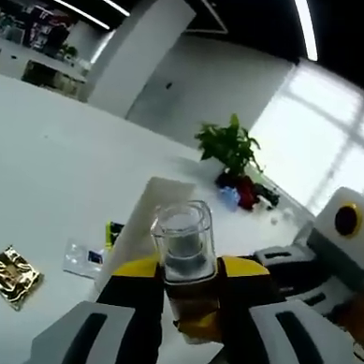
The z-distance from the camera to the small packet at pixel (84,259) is 9.5in.
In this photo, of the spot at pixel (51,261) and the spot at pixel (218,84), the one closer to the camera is the spot at pixel (51,261).
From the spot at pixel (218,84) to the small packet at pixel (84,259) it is 108.4in.
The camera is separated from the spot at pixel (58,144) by 17.6in.
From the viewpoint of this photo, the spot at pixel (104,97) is 94.2in away.
